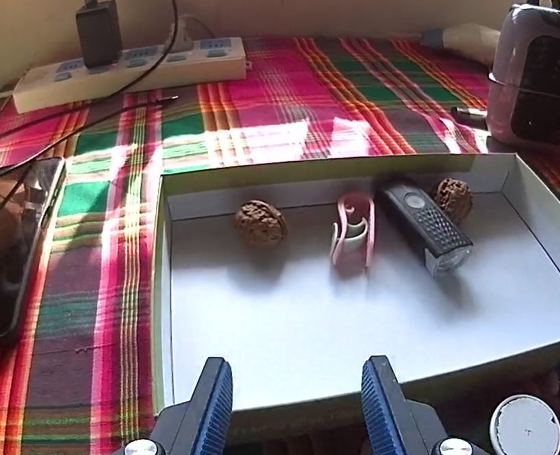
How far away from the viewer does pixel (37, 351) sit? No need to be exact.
7 inches.
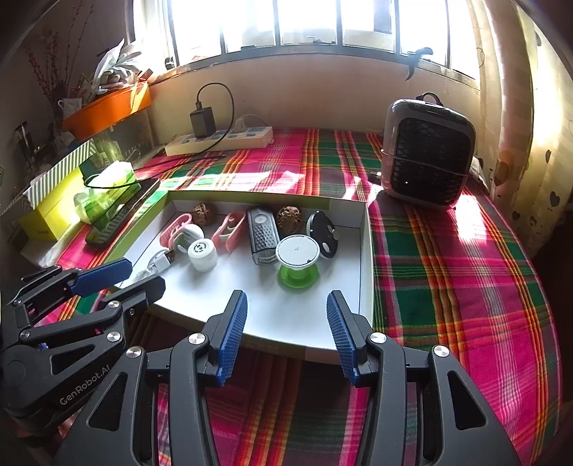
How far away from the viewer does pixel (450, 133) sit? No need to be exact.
7 inches.
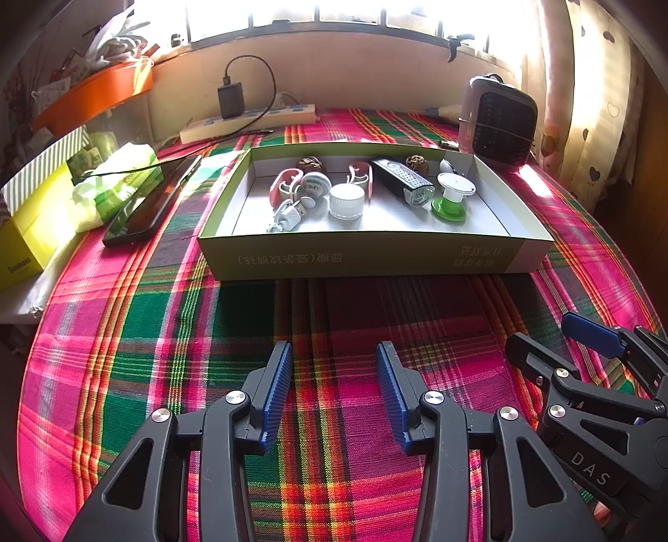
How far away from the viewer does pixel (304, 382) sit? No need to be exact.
5 inches.
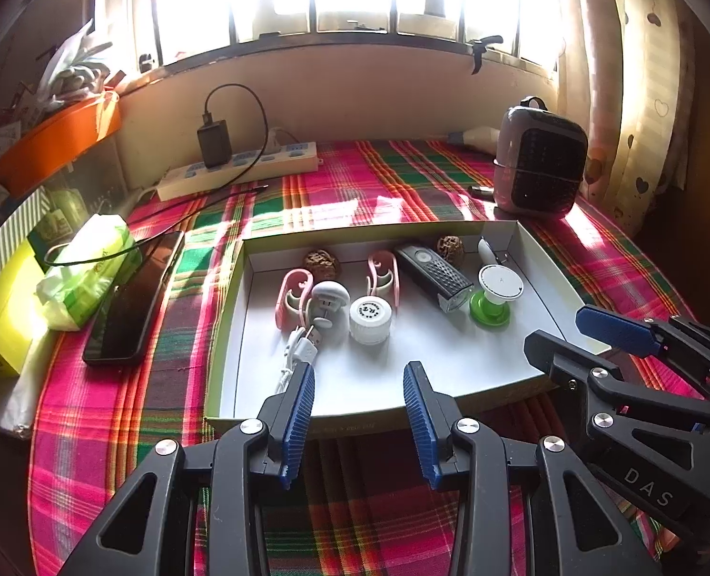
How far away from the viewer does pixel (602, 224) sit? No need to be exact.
13 inches.
